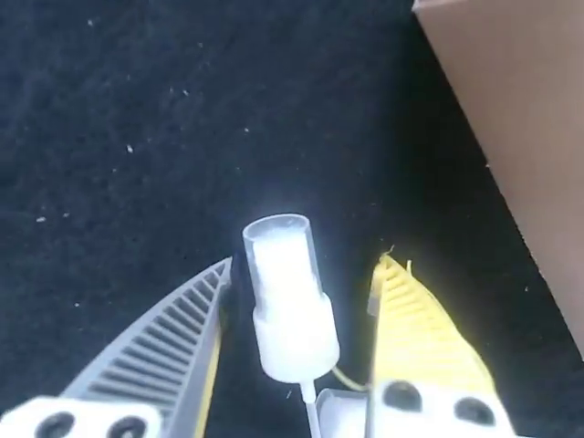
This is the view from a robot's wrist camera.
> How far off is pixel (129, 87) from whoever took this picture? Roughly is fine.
108 millimetres.
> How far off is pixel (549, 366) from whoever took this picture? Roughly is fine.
166 millimetres.
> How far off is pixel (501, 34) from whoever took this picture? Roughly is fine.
86 millimetres.
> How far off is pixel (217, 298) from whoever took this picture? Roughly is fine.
109 millimetres.
